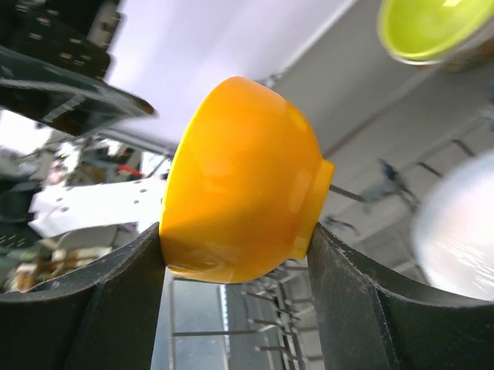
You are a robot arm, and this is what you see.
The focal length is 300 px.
Tell me which of the lime green bowl seen at (432, 28) and the orange bowl seen at (243, 185) sits nearer to the lens. Tell me briefly.
Answer: That's the orange bowl.
Before I pick it up, is the orange bowl seen at (243, 185) wider than 5 inches? Yes or no?
Answer: no
